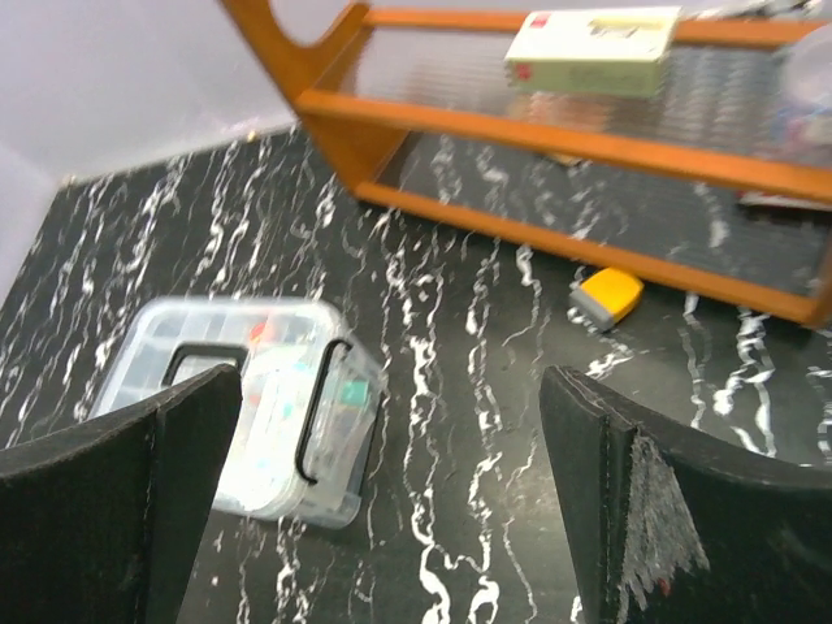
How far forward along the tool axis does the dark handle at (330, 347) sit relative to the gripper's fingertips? 150mm
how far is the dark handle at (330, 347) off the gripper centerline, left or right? left by 55mm
